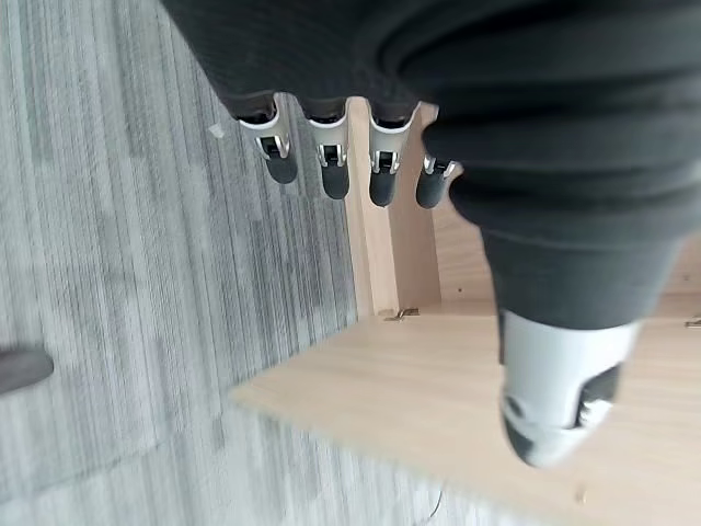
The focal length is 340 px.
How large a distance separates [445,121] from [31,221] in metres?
0.647

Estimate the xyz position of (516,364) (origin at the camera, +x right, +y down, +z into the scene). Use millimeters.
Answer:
(34, 17, 74)

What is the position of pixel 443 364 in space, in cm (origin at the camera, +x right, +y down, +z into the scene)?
(13.7, 13.1, 55.3)

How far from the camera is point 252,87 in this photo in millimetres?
82

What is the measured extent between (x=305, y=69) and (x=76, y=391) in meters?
0.638

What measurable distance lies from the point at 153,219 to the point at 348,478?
2.436 ft

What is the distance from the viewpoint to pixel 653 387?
38.9 centimetres

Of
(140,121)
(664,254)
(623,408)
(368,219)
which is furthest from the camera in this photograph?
(368,219)

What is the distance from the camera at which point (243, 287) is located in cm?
70.5

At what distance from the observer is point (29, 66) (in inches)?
19.38

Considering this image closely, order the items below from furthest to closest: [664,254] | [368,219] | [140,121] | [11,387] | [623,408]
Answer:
[368,219], [140,121], [11,387], [623,408], [664,254]

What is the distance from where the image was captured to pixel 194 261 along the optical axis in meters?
0.641

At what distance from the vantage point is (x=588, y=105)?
46 millimetres

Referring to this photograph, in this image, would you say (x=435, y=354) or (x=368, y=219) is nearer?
(x=435, y=354)

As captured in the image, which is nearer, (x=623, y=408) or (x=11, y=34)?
(x=623, y=408)

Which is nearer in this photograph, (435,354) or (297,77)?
(297,77)

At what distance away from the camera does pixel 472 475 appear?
325mm

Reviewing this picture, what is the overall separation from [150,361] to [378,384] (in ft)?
1.271

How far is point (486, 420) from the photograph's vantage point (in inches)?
15.57

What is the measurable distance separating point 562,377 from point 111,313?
64.9 cm

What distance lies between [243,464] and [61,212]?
0.541 meters

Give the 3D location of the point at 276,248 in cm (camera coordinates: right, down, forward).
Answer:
(-18.2, -7.8, 76.3)

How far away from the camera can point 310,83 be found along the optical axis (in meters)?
0.077
